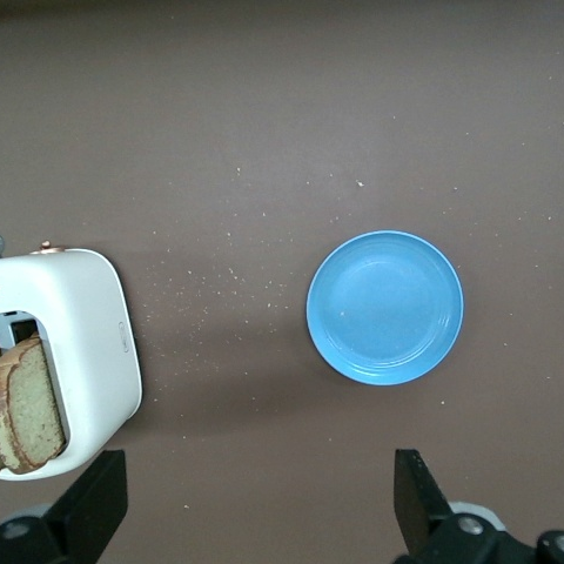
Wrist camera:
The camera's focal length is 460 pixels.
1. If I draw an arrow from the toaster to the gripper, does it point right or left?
right
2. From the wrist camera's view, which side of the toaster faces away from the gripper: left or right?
left
